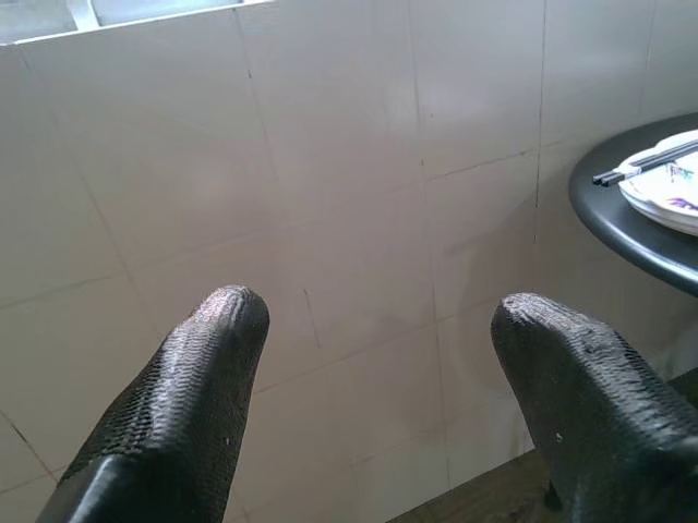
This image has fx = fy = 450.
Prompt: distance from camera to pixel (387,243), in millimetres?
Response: 610 millimetres

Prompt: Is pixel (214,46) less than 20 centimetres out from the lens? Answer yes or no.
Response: no

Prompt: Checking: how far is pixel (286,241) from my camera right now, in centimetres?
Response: 55.1 centimetres

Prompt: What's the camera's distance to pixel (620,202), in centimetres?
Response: 45.9 centimetres

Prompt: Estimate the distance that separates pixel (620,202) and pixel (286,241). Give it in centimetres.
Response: 37.5 centimetres

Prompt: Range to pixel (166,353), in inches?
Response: 2.8 inches

